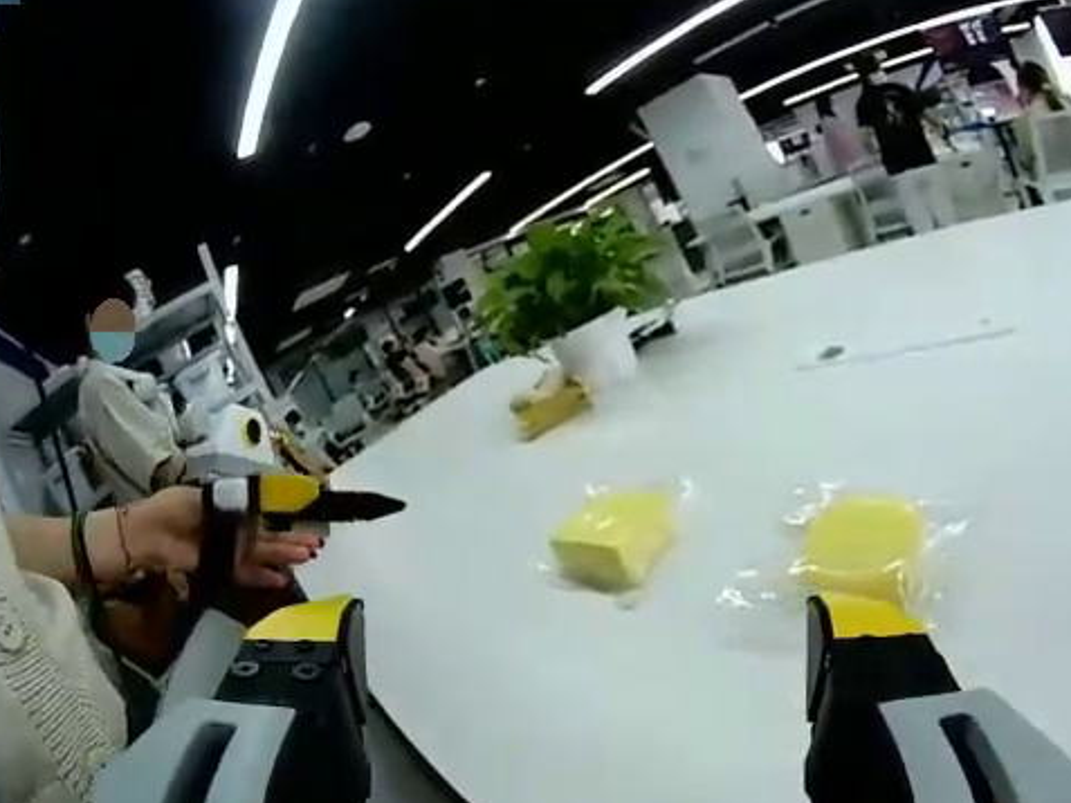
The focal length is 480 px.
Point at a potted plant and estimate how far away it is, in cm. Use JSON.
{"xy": [569, 290], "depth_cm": 79.2}
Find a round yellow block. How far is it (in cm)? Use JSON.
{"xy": [863, 539], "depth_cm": 22.5}
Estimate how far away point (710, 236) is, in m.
3.569
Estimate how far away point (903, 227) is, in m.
2.328
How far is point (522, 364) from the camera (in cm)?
167.7
